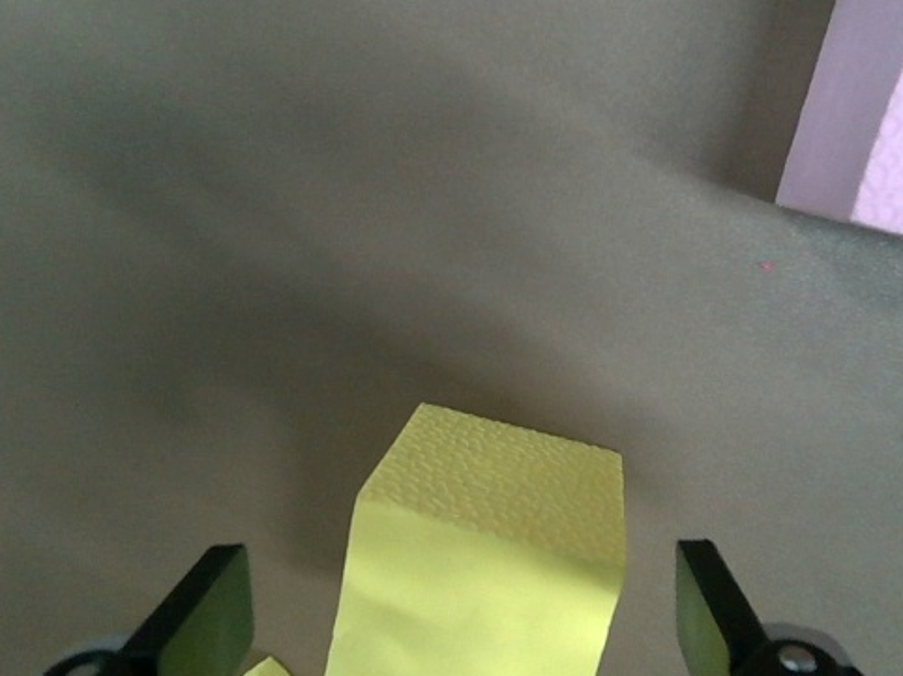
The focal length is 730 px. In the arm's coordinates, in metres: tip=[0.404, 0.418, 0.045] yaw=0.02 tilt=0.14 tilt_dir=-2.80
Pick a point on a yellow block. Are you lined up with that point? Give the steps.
Yellow block: pixel (484, 558)
Spot straight below the gripper: (463, 553)
Error right in the image ≈ 0.006 m
Error up in the image ≈ 0.004 m
Image right, in the arm's axes = (cos(yaw), sin(yaw)) = (cos(0.02), sin(0.02)) = (1.000, 0.020)
Image up, in the arm's axes = (-sin(yaw), cos(yaw)) = (-0.020, 1.000)
Move = error right * image right + error up * image up = 0.006 * (1.000, 0.020) + 0.004 * (-0.020, 1.000) = (0.006, 0.004) m
Target = tip + move = (0.404, 0.418) + (0.006, 0.004) = (0.410, 0.422) m
Length of the move = sqrt(0.006^2 + 0.004^2) = 0.007 m
Lined up (within 0.02 m)? 0.007 < 0.02, so yes
